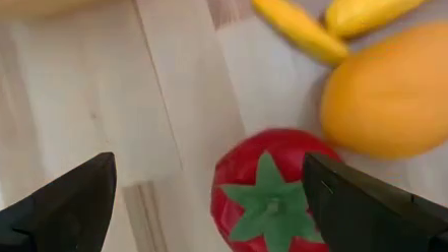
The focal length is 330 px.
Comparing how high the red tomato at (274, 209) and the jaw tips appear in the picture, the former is lower.
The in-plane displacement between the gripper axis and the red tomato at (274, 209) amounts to 29 millimetres right and 31 millimetres down.
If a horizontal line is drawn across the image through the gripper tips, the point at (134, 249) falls below it.
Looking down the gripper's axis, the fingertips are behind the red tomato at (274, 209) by 19 millimetres.
